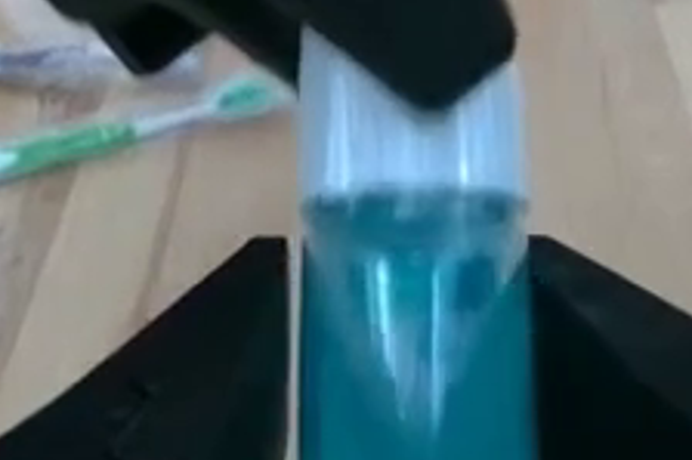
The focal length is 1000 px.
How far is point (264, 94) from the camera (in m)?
0.413
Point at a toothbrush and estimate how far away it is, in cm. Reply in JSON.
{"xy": [245, 97], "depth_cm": 41.3}
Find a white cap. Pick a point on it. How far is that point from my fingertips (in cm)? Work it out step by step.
Where the fingertips would meet: at (398, 273), depth ≈ 10.9 cm
White cap: at (381, 146), depth ≈ 9.2 cm
Ahead = object depth − fingertip depth = 9.2 − 10.9 = -1.7 cm
Right of the fingertips ≈ -0.3 cm
Down from the fingertips ≈ -1.5 cm
Straight-line distance = √(ahead² + right² + down²) = √((-1.7)² + (-0.3)² + (-1.5)²) = 2.3 cm
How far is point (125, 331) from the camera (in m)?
0.334
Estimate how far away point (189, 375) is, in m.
0.071
